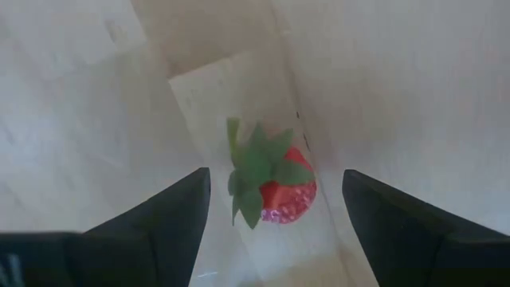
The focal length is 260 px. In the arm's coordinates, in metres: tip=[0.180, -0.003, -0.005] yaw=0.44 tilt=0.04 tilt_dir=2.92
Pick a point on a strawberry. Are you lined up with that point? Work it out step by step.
Strawberry: at (274, 183)
Spot straight below the gripper: (279, 188)
Offset right in the picture: about -0.003 m
Offset up in the picture: about 0.010 m
Picture right, in the arm's axes = (cos(yaw), sin(yaw)) = (cos(0.44), sin(0.44)) = (0.905, 0.426)
Picture up, in the arm's axes = (-sin(yaw), cos(yaw)) = (-0.426, 0.905)
Move = offset right * picture right + offset up * picture up = -0.003 * (0.905, 0.426) + 0.010 * (-0.426, 0.905) = (-0.007, 0.008) m
Target = tip + move = (0.180, -0.003) + (-0.007, 0.008) = (0.173, 0.005) m
Distance to move = sqrt((-0.007)^2 + 0.008^2) = 0.011 m
Lined up (within 0.02 m)? 0.011 < 0.02, so yes
